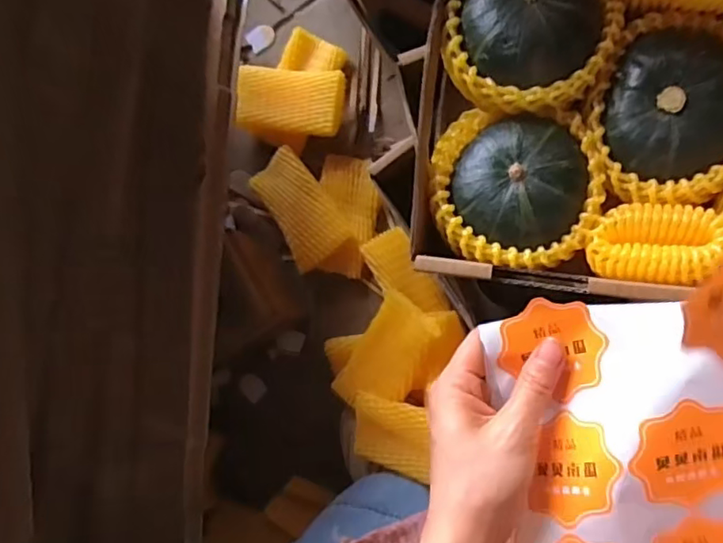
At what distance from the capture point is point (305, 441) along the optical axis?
64.5 cm

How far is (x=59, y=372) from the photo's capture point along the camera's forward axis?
400 mm

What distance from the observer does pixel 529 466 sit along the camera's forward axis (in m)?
0.293

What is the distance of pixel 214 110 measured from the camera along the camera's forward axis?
20.92 inches

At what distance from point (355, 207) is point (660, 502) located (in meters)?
0.421

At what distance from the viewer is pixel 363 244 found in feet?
2.041

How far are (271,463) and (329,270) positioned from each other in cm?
22.1

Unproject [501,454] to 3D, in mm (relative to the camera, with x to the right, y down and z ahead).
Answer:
(72, 93, 287)

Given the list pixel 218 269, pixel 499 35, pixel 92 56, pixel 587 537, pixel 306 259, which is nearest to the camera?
pixel 587 537

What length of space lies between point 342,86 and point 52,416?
393 mm

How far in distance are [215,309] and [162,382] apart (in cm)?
7.5

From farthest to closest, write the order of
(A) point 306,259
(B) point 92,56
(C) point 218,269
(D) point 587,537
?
(A) point 306,259 → (C) point 218,269 → (B) point 92,56 → (D) point 587,537

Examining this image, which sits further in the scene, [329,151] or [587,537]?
[329,151]

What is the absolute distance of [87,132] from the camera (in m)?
0.407

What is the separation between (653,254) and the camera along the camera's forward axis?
0.332 metres

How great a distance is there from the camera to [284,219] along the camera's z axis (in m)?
0.632

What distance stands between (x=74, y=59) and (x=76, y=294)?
14.5cm

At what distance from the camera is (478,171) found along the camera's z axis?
0.366 meters

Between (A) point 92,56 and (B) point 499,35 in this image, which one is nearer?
(B) point 499,35

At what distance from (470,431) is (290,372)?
0.378 metres

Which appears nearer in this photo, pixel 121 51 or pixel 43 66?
pixel 43 66

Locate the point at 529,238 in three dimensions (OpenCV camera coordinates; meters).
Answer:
(0.106, -0.020, 0.360)

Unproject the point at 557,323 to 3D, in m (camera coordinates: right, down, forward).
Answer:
(0.107, 0.028, 0.310)
